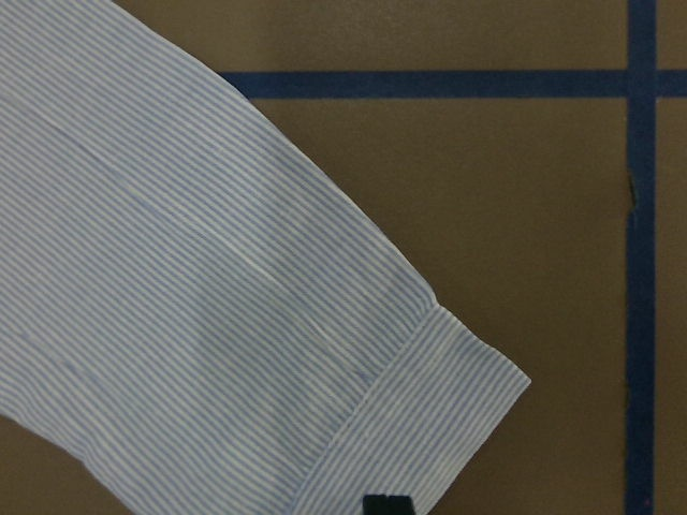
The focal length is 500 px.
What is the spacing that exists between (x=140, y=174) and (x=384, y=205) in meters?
0.090

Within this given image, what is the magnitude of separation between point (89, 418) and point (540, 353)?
161mm

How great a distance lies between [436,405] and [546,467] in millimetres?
45

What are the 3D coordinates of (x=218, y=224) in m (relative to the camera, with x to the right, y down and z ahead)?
(-0.046, -0.011, 0.179)

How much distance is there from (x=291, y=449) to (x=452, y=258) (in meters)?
0.086

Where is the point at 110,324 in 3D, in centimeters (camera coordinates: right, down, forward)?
(-8.4, 2.5, 17.8)

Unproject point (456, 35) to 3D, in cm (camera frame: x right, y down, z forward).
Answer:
(4.0, -7.9, 17.8)

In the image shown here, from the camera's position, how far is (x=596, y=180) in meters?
0.174

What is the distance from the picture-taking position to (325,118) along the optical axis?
0.588 feet

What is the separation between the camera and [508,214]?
6.89 inches

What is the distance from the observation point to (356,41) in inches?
7.07

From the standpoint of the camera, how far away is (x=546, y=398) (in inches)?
6.80

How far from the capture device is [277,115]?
180 millimetres

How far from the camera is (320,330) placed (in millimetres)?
172

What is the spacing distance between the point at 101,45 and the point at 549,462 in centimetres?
22.0

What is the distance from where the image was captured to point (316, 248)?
0.177 m

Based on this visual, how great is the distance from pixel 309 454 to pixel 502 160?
0.122 meters

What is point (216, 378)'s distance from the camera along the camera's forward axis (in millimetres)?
175
